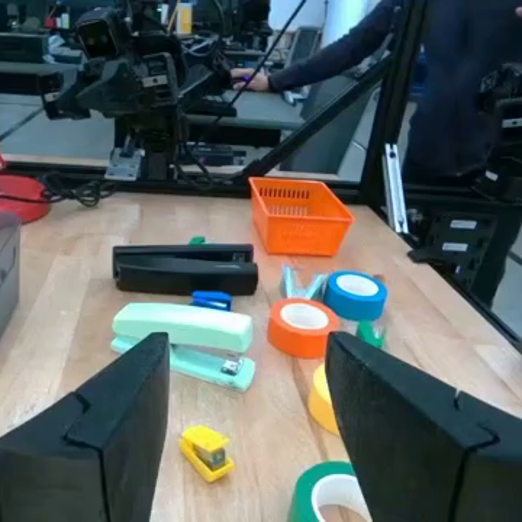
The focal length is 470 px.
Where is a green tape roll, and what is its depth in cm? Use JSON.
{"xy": [325, 485], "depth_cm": 27.5}
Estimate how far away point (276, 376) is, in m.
0.390
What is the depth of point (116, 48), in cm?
54.6
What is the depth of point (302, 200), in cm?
70.2
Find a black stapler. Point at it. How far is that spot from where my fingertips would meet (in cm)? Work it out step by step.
Where the fingertips would meet: at (245, 347), depth ≈ 11.0 cm
Black stapler: at (155, 268), depth ≈ 47.8 cm
Ahead = object depth - fingertip depth = 47.8 - 11.0 = 36.8 cm
Right of the fingertips ≈ -5.7 cm
Down from the fingertips ≈ -1.6 cm
Total distance = √(ahead² + right² + down²) = √(36.8² + (-5.7)² + (-1.6)²) = 37.3 cm
